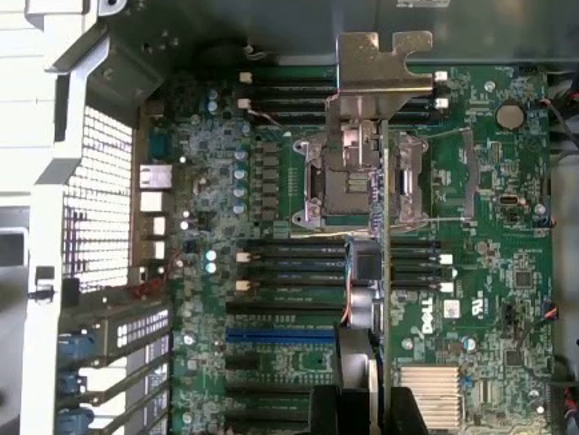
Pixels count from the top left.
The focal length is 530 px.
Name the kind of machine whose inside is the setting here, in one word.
Computer

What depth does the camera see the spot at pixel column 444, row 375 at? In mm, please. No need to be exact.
376 mm.

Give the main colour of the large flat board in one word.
Green

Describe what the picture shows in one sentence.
A gripper holds a thin card with a metal bracket above a green Dell motherboard inside an open computer case.

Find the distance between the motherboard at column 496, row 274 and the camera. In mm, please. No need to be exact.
378 mm.

